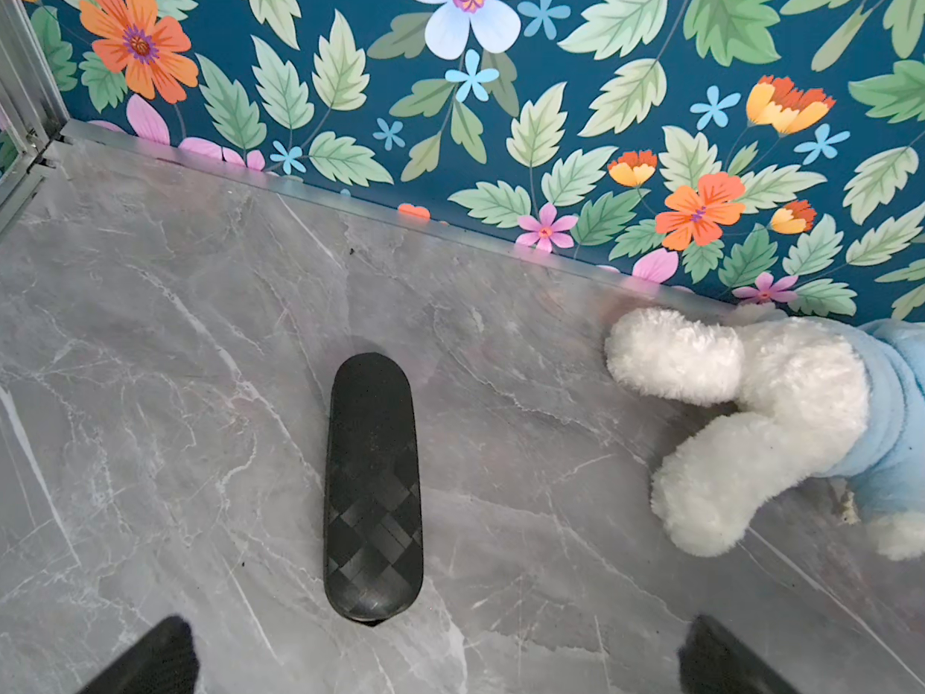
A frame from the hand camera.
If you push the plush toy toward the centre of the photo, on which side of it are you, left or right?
right

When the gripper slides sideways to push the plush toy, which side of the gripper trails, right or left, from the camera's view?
left

